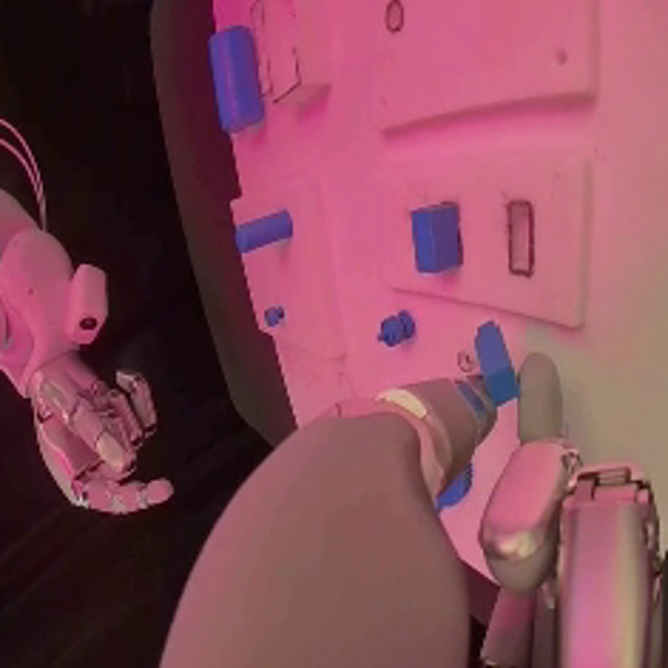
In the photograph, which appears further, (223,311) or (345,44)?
(223,311)

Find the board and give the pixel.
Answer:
[629, 12]

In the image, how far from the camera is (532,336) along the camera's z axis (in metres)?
0.15

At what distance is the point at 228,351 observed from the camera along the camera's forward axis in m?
0.62

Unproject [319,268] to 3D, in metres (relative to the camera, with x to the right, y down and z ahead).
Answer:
(-0.010, -0.036, 0.272)

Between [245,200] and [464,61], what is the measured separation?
23.7cm

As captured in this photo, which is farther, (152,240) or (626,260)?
(152,240)

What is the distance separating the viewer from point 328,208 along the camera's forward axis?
25.9 cm

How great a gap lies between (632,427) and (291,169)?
0.834ft

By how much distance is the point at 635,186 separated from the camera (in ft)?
0.33

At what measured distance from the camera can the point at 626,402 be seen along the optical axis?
11.7 cm

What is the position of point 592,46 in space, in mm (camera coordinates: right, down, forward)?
(73, -81, 97)

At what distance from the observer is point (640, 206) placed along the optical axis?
99 mm

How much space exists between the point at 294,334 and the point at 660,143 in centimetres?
28.1

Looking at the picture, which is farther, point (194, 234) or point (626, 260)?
point (194, 234)

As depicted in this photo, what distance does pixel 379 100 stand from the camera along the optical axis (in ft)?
0.60

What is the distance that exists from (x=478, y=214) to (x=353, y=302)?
0.411 feet

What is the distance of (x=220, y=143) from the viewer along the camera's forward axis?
1.332 ft
